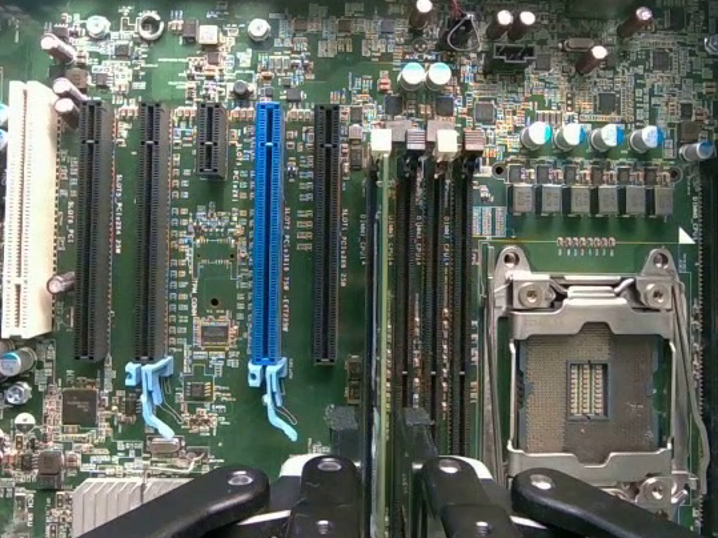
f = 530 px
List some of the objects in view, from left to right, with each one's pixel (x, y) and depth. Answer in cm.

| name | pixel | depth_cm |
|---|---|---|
| white expansion slot | [32, 121] | 17.9 |
| black expansion slot | [93, 209] | 18.2 |
| black expansion slot | [151, 329] | 18.2 |
| black expansion slot | [212, 117] | 18.8 |
| blue expansion slot | [267, 365] | 18.2 |
| black expansion slot | [327, 189] | 18.9 |
| black expansion slot | [405, 284] | 19.3 |
| black expansion slot | [433, 392] | 19.1 |
| black expansion slot | [461, 273] | 19.3 |

